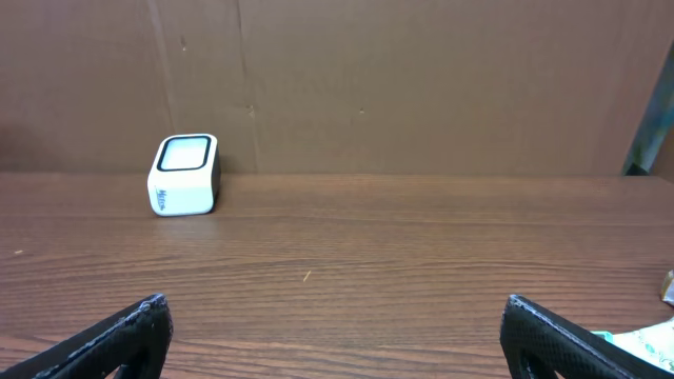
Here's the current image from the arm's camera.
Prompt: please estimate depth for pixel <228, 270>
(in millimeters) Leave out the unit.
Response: 395

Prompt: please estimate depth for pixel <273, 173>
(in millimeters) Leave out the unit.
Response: 648

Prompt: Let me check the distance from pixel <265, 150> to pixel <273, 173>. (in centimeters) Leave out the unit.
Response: 4.7

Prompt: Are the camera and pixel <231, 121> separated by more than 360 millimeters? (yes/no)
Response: yes

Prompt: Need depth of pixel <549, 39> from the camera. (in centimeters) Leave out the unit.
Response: 52.7

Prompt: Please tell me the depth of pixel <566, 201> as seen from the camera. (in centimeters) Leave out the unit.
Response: 53.3

